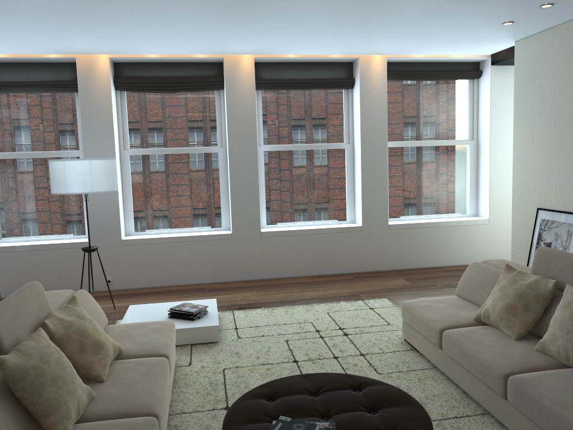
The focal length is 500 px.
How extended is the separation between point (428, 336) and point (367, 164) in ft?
11.6

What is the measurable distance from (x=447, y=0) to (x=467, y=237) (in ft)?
12.8

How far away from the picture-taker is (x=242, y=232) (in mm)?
6774

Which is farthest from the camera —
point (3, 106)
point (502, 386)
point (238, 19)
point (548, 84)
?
point (3, 106)

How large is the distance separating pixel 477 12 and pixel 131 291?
16.9 feet

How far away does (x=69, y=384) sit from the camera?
95.1 inches

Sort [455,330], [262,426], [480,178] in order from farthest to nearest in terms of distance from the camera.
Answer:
1. [480,178]
2. [455,330]
3. [262,426]

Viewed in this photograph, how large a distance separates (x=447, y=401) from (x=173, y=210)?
15.3ft

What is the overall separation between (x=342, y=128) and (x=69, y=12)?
3984 millimetres

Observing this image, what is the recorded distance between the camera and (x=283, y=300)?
582 cm

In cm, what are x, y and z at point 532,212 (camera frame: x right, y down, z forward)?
(295, -3, 594)

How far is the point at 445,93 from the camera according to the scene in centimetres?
744

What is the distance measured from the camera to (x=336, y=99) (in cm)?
718

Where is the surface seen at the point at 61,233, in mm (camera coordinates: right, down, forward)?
(-3035, 246, 6704)

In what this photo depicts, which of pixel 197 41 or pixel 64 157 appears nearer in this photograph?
pixel 197 41

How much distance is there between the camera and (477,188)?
7631 millimetres

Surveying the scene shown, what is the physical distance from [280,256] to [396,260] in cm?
171

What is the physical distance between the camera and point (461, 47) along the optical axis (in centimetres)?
637

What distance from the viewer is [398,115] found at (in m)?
7.36

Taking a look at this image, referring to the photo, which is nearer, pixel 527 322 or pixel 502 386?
pixel 502 386

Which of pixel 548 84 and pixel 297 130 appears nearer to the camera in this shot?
pixel 548 84

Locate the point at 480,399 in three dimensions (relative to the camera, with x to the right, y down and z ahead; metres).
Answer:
(1.23, 1.17, 3.15)

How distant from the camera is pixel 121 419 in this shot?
2.52 metres
